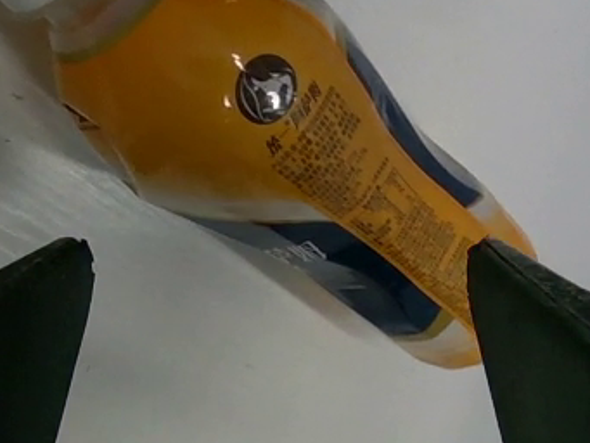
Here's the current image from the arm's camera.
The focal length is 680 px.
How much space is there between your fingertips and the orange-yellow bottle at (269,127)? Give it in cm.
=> around 3.4cm
